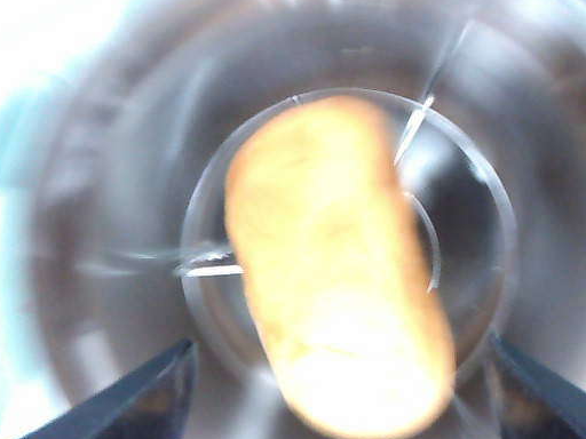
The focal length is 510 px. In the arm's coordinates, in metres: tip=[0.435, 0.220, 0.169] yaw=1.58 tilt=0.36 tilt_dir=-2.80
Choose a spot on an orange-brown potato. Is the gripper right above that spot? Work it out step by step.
Orange-brown potato: pixel (333, 265)
Going straight down, the gripper lands at: (346, 350)
Gap right in the picture ≈ -0.003 m
Gap up in the picture ≈ 0.021 m
Picture right, in the arm's axes = (cos(yaw), sin(yaw)) = (cos(1.58), sin(1.58)) = (-0.009, 1.000)
Picture up, in the arm's axes = (-sin(yaw), cos(yaw)) = (-1.000, -0.009)
Move = gap right × picture right + gap up × picture up = -0.003 × (-0.009, 1.000) + 0.021 × (-1.000, -0.009) = (-0.021, -0.003) m
Goal = tip + move = (0.435, 0.220) + (-0.021, -0.003) = (0.414, 0.217) m
Length of the move = √((-0.021)² + (-0.003)²) = 0.021 m
Lined up (within 0.02 m)? 0.021 ≥ 0.02, so no
